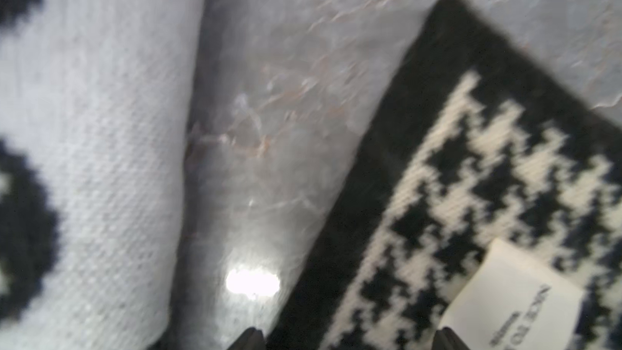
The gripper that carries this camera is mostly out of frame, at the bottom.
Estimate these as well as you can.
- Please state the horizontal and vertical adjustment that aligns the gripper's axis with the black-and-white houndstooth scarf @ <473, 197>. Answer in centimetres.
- 6.5 cm to the right and 3.1 cm up
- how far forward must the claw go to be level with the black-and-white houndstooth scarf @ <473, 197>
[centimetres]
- 5.6 cm
